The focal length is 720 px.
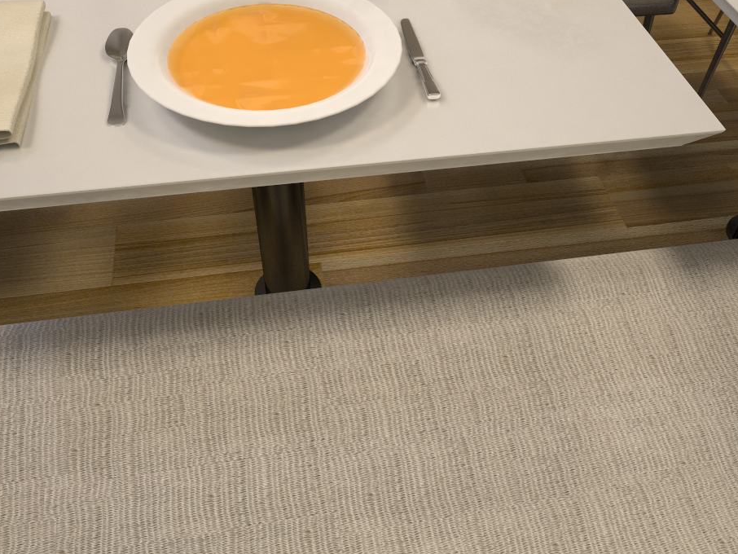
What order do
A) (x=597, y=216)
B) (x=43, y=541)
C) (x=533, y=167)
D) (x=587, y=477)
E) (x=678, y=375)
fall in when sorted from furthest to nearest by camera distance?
(x=533, y=167) > (x=597, y=216) > (x=678, y=375) > (x=587, y=477) > (x=43, y=541)

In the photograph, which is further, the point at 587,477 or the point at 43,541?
the point at 587,477

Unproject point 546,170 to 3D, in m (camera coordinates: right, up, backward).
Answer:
(0.48, 0.29, -1.92)

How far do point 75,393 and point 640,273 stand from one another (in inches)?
29.6

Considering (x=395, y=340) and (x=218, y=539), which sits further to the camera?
(x=395, y=340)

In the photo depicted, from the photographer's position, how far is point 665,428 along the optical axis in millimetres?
894

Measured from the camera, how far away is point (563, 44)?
925mm

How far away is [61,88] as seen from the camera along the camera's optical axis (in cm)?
84

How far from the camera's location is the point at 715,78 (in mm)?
2228

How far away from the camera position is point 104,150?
0.77 m

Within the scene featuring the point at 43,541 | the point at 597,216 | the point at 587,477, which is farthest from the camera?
the point at 597,216

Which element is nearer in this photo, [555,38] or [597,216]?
[555,38]

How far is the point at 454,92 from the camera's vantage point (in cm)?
85

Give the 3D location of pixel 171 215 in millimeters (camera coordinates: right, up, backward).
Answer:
(-486, 152, -1783)

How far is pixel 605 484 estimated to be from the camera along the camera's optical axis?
86cm

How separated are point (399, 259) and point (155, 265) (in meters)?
0.57

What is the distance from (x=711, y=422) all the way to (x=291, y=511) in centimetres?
53

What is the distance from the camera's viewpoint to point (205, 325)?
922 millimetres

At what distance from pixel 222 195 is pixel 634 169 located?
109 cm

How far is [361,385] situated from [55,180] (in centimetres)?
42

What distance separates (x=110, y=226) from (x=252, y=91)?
1068 mm

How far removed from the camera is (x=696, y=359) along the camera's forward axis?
0.94m

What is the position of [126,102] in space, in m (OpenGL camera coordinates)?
(-0.28, 0.20, -0.82)
